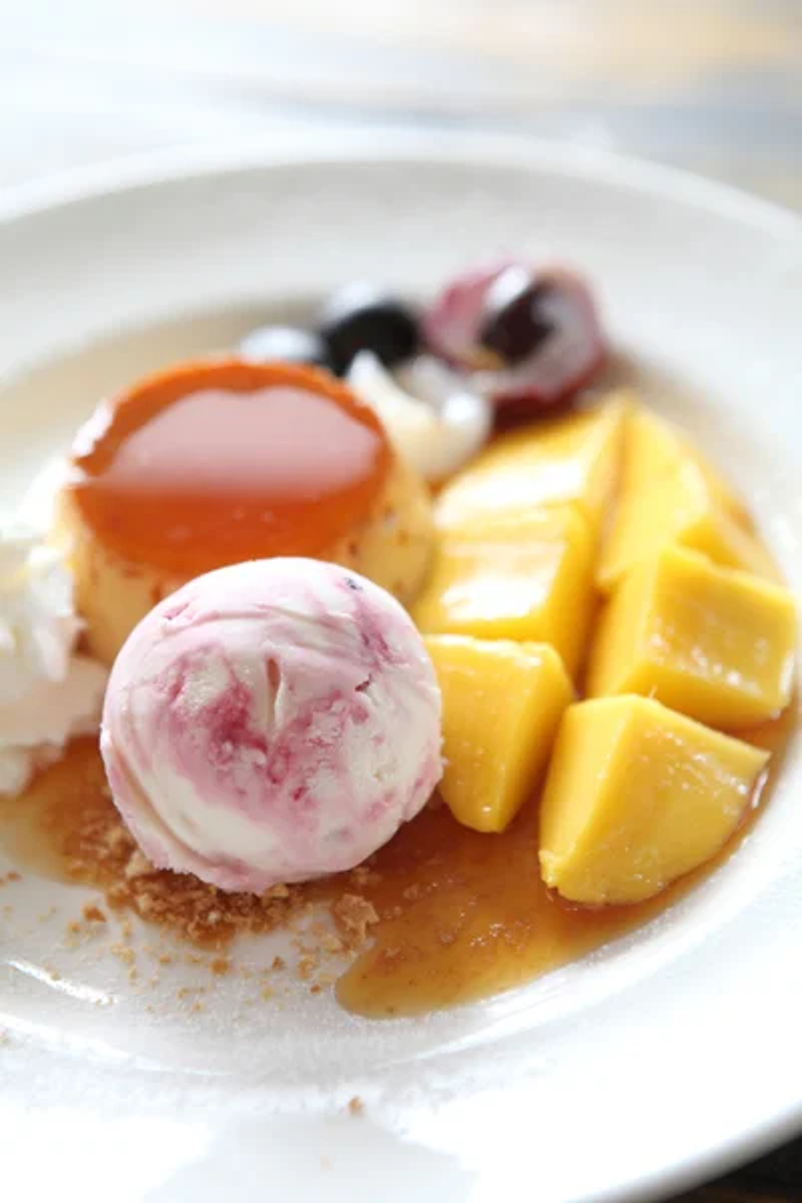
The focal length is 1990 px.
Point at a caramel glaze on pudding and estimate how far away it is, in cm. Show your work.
Location: (231, 488)
Edges: (59, 512), (404, 468)
Size in pixels = sqrt((404 - 59)^2 + (512 - 468)^2) = 348 px
Physical size: about 5.7 cm
Depth = focal length * physical size / size in pixels = 1990 * 5.7 / 348 = 32.6 cm
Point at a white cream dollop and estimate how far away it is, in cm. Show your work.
Location: (424, 412)
Edges: (355, 357), (476, 452)
Size in pixels = sqrt((476 - 355)^2 + (452 - 357)^2) = 154 px
Physical size: about 2.8 cm
Depth = focal length * physical size / size in pixels = 1990 * 2.8 / 154 = 36.2 cm
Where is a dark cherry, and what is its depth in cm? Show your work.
Location: (520, 333)
Edges: (430, 309), (604, 359)
Size in pixels = sqrt((604 - 430)^2 + (359 - 309)^2) = 181 px
Physical size: about 3.4 cm
Depth = focal length * physical size / size in pixels = 1990 * 3.4 / 181 = 37.4 cm
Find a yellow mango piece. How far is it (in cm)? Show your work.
Location: (638, 798)
Edges: (542, 865), (730, 736)
Size in pixels = sqrt((730 - 542)^2 + (865 - 736)^2) = 228 px
Physical size: about 3.3 cm
Depth = focal length * physical size / size in pixels = 1990 * 3.3 / 228 = 28.8 cm
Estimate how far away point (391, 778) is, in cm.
28.3
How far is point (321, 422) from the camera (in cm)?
33.2
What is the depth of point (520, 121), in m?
0.471
